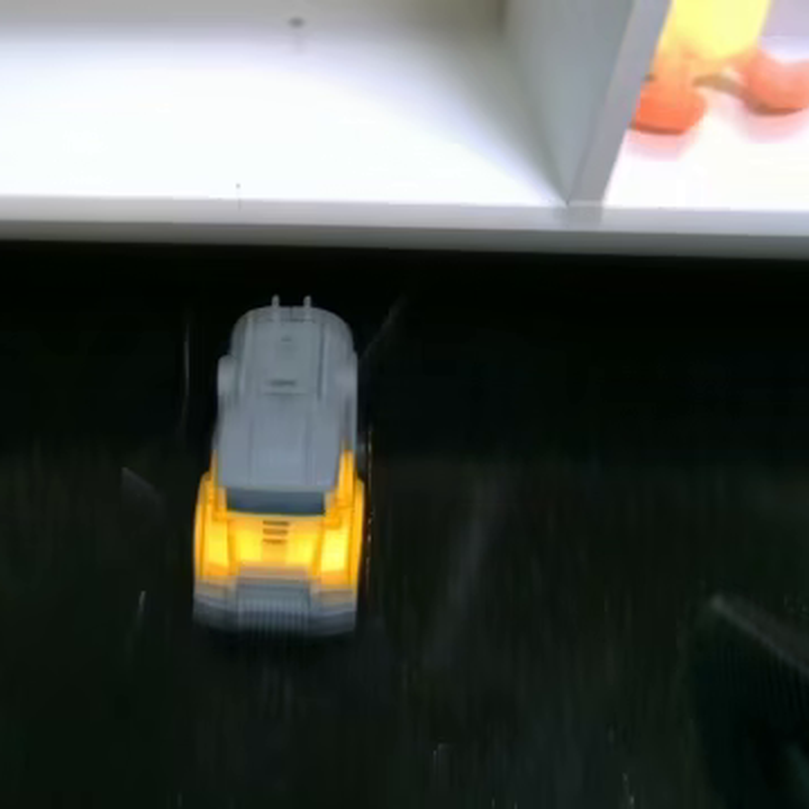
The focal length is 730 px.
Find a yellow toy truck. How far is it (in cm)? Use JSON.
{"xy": [279, 493], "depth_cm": 23.4}
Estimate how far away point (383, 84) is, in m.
0.344
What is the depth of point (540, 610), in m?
0.273
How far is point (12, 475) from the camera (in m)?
0.313
